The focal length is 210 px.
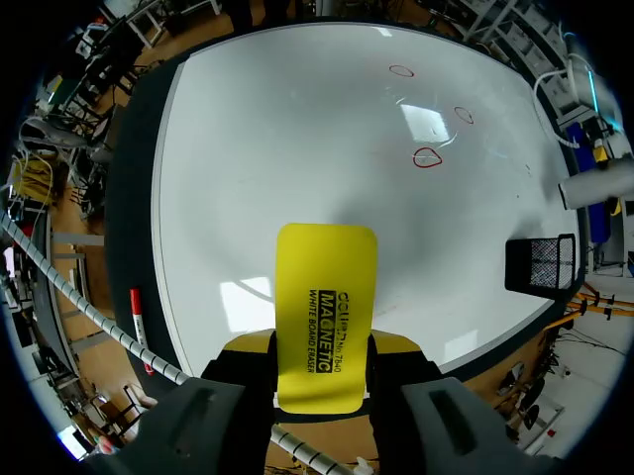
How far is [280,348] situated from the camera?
0.285 feet

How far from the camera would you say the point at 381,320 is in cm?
20.3

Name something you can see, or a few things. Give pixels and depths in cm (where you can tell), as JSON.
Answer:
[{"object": "mesh cup", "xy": [540, 261]}, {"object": "eraser", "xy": [326, 308], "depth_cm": 9.0}]

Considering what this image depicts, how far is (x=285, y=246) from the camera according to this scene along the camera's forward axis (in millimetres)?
92

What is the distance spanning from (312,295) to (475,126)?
0.328m

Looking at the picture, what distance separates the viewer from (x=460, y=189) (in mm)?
209

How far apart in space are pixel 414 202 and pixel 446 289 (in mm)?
106

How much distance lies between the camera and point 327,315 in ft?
0.293

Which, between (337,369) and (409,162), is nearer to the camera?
(337,369)

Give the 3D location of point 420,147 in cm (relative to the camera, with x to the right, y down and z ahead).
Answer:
(11.6, -11.2, 21.0)

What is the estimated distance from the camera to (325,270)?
0.301ft

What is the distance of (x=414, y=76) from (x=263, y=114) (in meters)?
0.228

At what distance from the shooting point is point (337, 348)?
8.7 cm

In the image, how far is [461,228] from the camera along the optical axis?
0.207m

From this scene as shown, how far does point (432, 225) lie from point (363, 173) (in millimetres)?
95

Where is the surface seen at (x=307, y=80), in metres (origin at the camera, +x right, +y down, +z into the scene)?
(-0.019, -0.211, 0.212)
